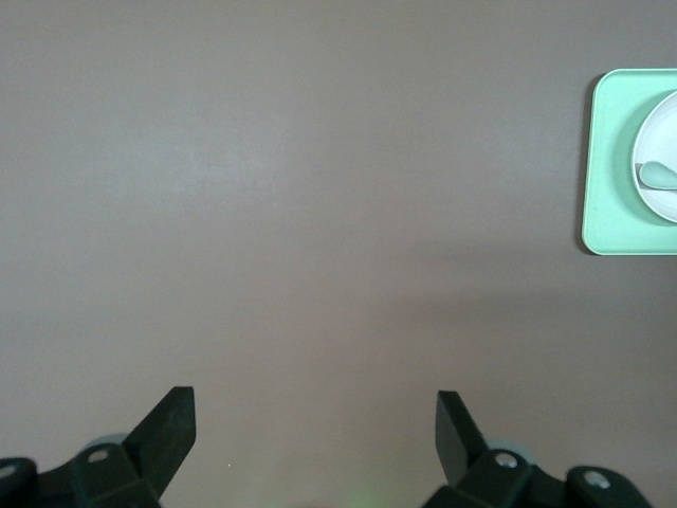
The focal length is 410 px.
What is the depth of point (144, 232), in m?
0.62
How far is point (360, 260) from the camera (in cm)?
62.7
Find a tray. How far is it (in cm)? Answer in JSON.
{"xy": [611, 168], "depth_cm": 60.2}
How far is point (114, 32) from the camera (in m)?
0.58
